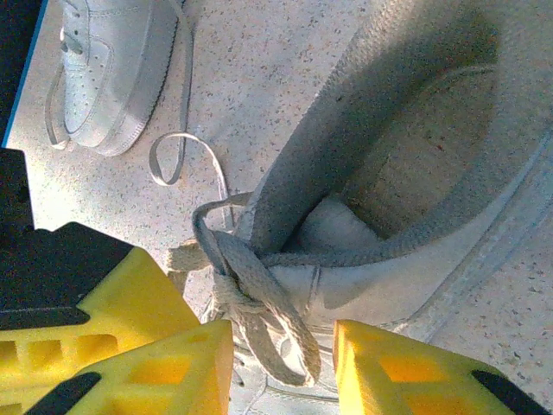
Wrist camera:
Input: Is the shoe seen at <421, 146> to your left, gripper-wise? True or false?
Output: false
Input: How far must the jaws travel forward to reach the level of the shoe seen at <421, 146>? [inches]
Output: 3.2 in
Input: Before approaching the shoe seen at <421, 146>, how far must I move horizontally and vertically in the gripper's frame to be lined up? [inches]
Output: right: 2.5 in / up: 1.2 in
